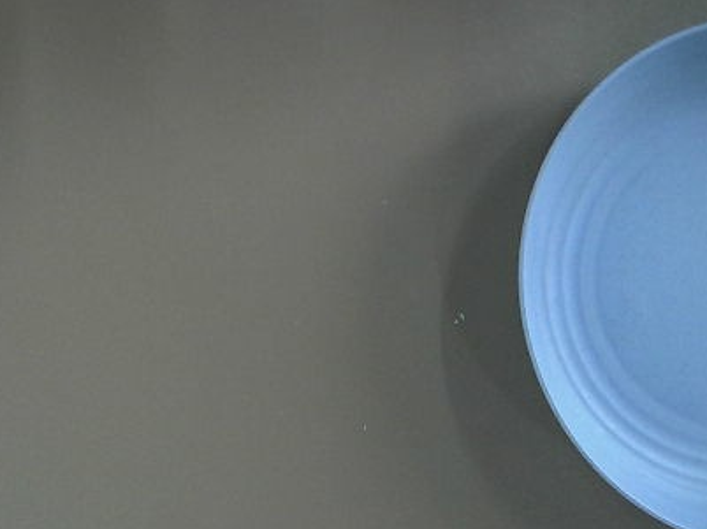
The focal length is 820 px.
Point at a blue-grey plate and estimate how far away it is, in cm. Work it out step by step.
Location: (660, 262)
Edge pixels: (662, 43), (662, 519)
Size in pixels = 519 - 43 = 476 px
Actual size ~ 20.0 cm
Depth = focal length * actual size / size in pixels = 820 * 20.0 / 476 = 34.5 cm
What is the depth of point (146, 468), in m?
0.353
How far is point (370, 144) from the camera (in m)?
0.363
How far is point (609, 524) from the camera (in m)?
0.363
